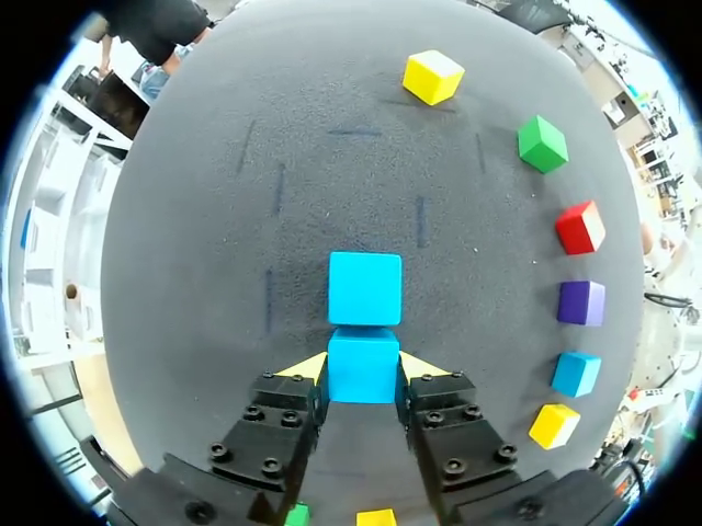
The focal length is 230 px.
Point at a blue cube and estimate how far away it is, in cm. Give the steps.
Position in the image: (364, 279)
Edges: (330, 288), (401, 290)
Size in pixels = sqrt((401 - 330)^2 + (290 - 288)^2) = 71 px
Physical size ≈ 2.9 cm
Distance = focal length * physical size / size in pixels = 230 * 2.9 / 71 = 9.4 cm
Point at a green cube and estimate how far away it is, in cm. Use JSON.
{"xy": [542, 156], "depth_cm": 11.5}
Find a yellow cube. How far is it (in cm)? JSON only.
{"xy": [432, 76], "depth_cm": 10.7}
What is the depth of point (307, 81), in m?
0.13
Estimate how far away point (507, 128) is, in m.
0.14
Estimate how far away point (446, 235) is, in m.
0.13
